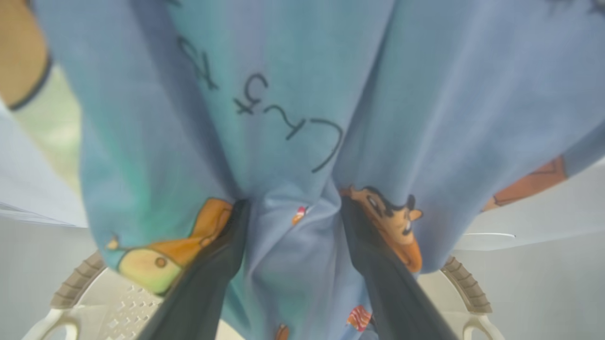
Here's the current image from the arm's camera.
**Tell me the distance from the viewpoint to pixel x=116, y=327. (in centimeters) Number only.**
16.1

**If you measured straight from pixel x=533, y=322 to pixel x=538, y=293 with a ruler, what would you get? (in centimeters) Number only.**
3.9

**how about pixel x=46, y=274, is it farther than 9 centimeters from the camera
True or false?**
true

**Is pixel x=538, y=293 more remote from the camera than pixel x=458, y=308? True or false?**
true

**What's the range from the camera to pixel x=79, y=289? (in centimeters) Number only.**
13.5

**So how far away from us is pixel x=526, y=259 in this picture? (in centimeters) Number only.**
30.2

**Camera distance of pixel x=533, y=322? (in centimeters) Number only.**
26.6

